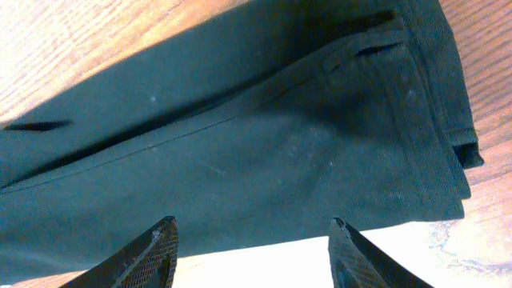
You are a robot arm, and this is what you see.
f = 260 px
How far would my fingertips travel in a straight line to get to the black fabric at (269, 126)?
103 millimetres
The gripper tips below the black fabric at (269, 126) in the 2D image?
yes
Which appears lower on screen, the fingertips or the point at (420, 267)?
the point at (420, 267)
